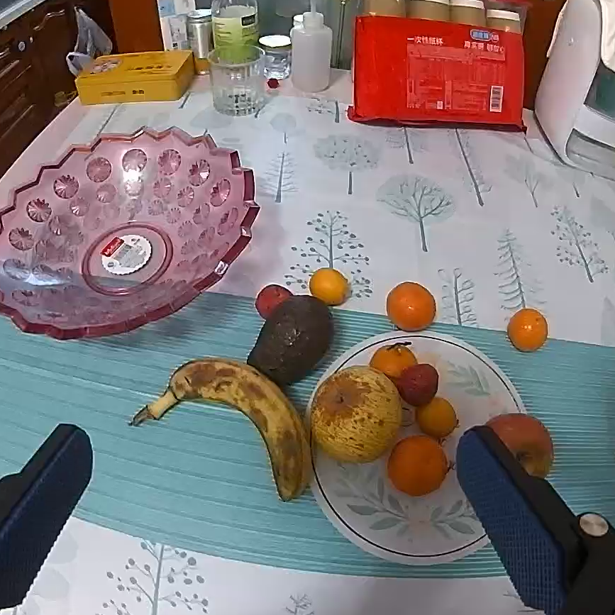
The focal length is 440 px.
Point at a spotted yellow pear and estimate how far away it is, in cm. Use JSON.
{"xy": [355, 414], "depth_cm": 28.8}
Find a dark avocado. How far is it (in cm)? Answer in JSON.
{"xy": [291, 338], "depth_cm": 33.3}
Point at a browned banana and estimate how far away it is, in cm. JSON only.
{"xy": [251, 411], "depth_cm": 31.2}
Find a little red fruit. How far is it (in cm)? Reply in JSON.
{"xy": [418, 382], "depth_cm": 30.6}
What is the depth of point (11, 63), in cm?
121.8
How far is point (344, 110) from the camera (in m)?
0.605
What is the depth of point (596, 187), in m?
0.528
